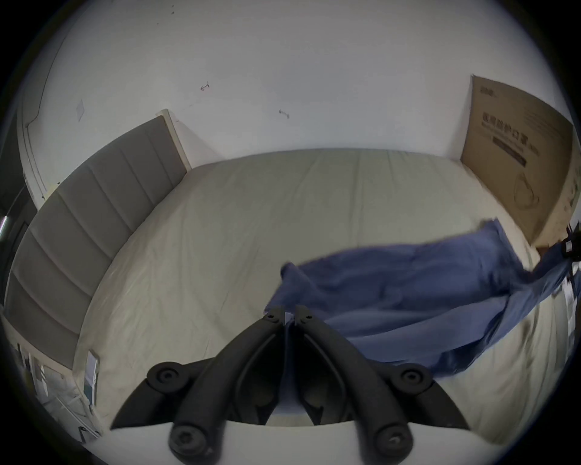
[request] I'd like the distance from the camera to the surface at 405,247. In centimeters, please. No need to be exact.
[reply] I'd estimate 27 centimeters.
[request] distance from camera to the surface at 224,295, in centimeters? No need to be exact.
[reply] The surface at 224,295 sits about 27 centimeters away.
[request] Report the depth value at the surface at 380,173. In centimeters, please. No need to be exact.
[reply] The surface at 380,173 sits about 48 centimeters away.
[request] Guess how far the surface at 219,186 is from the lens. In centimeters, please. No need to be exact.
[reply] It's roughly 57 centimeters from the lens.
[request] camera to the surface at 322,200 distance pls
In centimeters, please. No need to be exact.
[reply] Roughly 41 centimeters from the viewpoint.
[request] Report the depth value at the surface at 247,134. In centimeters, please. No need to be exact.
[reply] Its depth is about 71 centimeters.
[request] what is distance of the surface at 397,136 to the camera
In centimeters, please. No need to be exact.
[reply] I'd estimate 60 centimeters.
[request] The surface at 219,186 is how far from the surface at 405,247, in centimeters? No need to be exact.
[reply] ~58 centimeters
